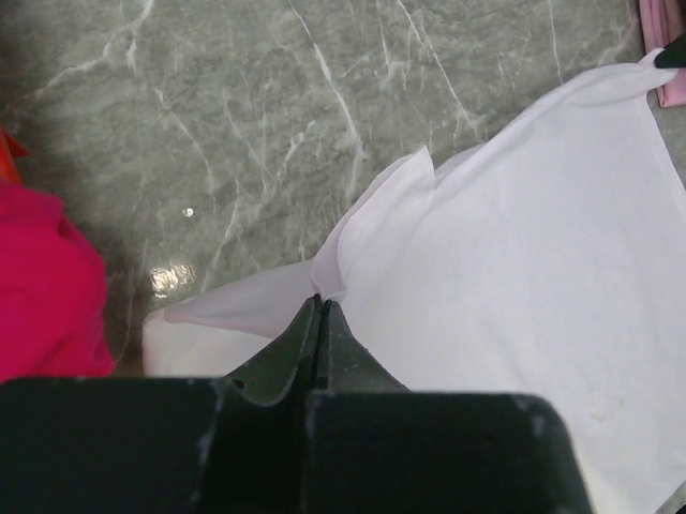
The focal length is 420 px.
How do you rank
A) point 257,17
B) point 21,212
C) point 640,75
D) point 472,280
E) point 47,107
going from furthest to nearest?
point 640,75 > point 472,280 > point 257,17 > point 47,107 > point 21,212

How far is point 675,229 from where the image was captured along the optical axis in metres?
0.465

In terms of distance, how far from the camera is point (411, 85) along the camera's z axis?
0.369 meters

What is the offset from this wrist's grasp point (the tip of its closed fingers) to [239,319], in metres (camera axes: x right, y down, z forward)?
(-0.067, 0.025, 0.152)

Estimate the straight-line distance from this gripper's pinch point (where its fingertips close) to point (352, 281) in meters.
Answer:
0.178

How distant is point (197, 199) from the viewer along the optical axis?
11.94 inches

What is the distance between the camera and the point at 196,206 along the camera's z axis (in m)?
0.303

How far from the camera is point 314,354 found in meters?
0.096

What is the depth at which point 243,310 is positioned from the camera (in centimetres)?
30.2

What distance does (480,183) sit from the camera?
38.4 centimetres

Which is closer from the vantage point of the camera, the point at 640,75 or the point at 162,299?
the point at 162,299

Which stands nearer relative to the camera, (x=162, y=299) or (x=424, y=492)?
(x=424, y=492)

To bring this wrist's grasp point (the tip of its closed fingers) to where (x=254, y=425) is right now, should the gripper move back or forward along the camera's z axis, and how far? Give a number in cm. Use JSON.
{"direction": "back", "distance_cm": 10.4}

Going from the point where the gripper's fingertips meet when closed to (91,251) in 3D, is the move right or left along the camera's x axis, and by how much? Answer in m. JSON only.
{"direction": "left", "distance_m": 0.103}

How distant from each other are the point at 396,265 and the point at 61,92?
27.0 cm

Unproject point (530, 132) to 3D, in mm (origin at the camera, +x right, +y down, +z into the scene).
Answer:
(185, -125, 408)

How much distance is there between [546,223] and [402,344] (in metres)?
0.191

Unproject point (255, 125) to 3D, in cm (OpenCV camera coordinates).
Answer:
(-6.6, -10.3, 32.1)

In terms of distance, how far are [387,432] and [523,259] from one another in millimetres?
398

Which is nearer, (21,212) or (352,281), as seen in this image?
(21,212)

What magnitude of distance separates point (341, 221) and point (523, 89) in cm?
23.9

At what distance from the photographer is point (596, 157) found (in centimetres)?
43.4

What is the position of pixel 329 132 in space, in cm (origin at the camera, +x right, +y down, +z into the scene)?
(-1.0, -10.4, 34.1)

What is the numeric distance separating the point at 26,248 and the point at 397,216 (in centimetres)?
24.3

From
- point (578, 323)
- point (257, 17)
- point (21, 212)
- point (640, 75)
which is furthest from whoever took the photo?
point (640, 75)

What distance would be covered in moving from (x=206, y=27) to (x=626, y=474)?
1.824 feet

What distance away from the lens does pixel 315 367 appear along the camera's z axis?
89 mm
